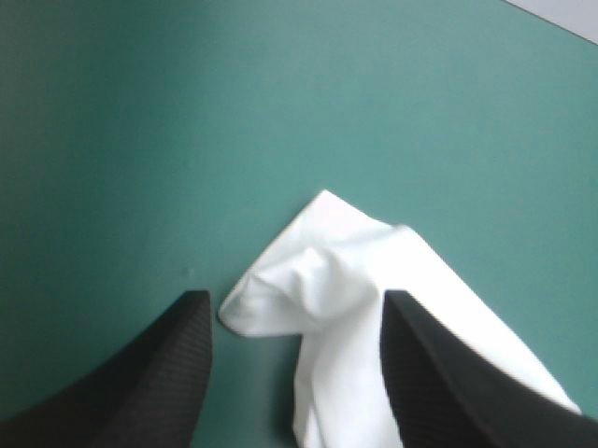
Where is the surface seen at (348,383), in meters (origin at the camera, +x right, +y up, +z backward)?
(0.021, -0.073, -0.186)

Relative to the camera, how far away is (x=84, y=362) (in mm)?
170

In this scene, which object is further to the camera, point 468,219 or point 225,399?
point 468,219

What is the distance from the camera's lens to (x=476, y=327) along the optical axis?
0.22 meters

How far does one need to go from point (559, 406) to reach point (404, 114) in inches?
8.25

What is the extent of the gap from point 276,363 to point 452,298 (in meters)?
0.09

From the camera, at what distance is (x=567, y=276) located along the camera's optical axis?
0.26 meters

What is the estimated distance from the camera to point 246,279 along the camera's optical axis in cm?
19.5

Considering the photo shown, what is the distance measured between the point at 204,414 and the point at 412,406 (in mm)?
108

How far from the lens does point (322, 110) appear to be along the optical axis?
24.3 centimetres

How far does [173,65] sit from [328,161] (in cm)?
8.8

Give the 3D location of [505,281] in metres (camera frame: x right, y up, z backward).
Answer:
(0.112, -0.043, -0.248)

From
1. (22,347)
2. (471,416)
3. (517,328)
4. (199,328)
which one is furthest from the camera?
(517,328)

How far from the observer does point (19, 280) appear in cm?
17.0

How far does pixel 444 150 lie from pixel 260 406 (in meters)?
0.17

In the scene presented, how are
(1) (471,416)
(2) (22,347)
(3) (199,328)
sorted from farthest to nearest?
(2) (22,347) → (3) (199,328) → (1) (471,416)

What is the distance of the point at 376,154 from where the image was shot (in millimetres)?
246

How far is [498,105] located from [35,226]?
0.26m

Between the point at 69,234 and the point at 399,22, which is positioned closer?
the point at 69,234

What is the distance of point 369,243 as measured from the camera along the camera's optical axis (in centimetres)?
20.9

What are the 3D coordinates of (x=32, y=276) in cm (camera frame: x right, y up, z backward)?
(-9.7, -2.8, -17.2)

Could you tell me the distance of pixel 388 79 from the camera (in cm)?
26.6
